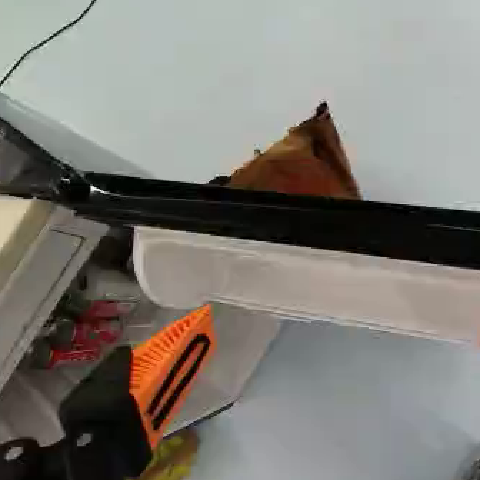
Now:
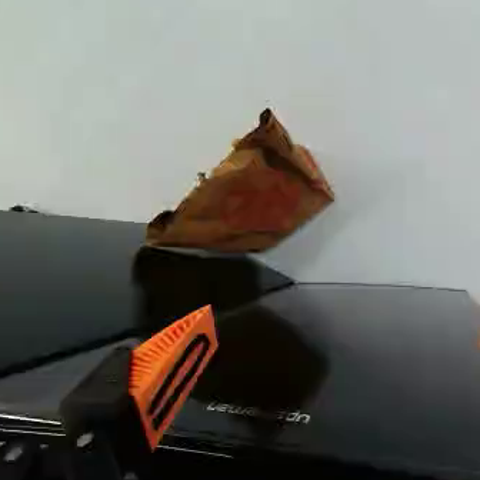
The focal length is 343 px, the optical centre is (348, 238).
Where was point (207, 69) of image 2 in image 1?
[265, 84]
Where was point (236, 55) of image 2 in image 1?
[292, 75]
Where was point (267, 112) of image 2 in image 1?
[324, 105]
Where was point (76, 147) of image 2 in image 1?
[134, 134]
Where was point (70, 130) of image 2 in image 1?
[132, 120]
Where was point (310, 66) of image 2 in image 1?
[355, 91]
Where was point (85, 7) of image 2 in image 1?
[168, 24]
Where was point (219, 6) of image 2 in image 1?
[284, 37]
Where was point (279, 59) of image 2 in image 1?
[328, 82]
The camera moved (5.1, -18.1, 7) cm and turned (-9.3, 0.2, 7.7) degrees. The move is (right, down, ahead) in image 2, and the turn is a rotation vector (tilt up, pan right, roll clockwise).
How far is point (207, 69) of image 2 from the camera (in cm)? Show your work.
Match in image 1: (265, 84)
Lens distortion: small
With the camera's turn undone = (265, 84) rotated by (9.3, -0.2, -7.7) degrees = (230, 26)
Parallax in y = 26 − 69 = -43 px
Pixels from centre = 26 − 238 = -212 px
Depth = (focal length × move down − pixels from centre × move ahead) / parallax = (343 × (-18.1) − (-212) × 7) / (-43) = (-6208.3 − (-1484)) / (-43) = -4724.3 / (-43) = 109.9 cm
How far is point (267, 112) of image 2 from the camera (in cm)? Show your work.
Match in image 1: (324, 105)
Lens distortion: small
With the camera's turn undone = (324, 105) rotated by (9.3, -0.2, -7.7) degrees = (298, 41)
Parallax in y = 41 − 112 = -71 px
Pixels from centre = 41 − 238 = -197 px
Depth = (focal length × move down − pixels from centre × move ahead) / parallax = (343 × (-18.1) − (-197) × 7) / (-71) = (-6208.3 − (-1379)) / (-71) = -4829.3 / (-71) = 68.0 cm
